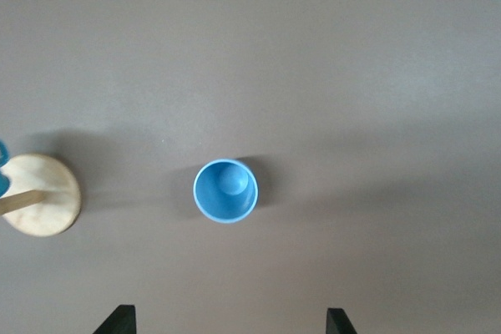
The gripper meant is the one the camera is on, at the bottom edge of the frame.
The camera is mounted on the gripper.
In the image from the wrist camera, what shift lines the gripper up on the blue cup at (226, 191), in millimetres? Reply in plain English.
30 mm to the left and 52 mm up in the gripper's own frame.
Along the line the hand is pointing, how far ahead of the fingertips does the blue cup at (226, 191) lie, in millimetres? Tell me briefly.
Approx. 339 mm.
